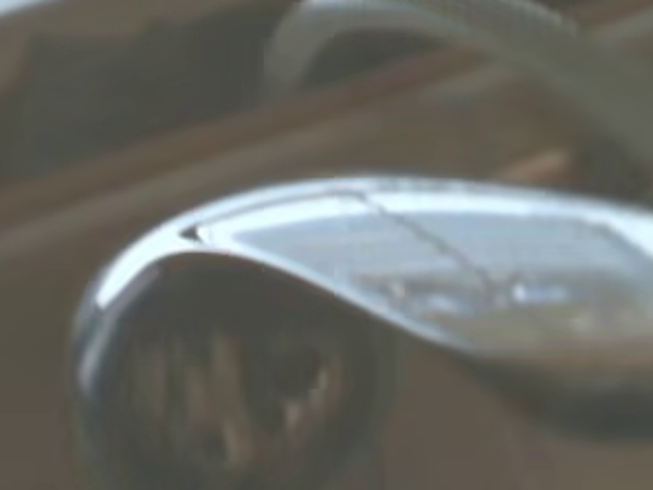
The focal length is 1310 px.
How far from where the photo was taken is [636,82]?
241mm

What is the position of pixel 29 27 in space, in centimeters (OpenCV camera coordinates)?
(-8.9, -6.5, 38.6)

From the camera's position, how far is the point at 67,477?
9.82 inches

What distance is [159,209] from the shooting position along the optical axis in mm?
269

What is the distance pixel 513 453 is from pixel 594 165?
0.193 ft

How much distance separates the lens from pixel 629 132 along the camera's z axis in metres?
0.24

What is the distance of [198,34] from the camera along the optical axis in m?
0.41

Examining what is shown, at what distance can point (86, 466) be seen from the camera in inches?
9.76

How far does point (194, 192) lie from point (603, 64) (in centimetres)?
8.5

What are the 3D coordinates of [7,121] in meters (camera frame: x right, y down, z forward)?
(-0.102, -0.039, 0.416)

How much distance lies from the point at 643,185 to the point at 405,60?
6.1cm

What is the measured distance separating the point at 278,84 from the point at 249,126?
55mm

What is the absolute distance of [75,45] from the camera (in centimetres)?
39.8

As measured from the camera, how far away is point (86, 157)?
0.44 metres

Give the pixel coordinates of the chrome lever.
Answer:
(456, 273)
